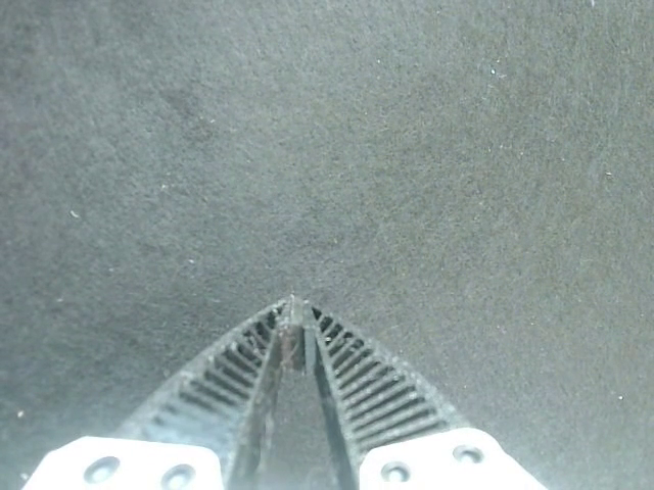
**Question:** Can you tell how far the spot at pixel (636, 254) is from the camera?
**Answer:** 7.7 in

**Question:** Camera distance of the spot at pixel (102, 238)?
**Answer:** 5.5 in

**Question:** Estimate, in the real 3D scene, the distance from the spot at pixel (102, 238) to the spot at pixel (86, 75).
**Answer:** 2.1 in

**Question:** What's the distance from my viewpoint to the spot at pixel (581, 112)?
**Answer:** 7.9 in

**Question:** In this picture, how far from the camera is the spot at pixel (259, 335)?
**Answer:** 4.4 in

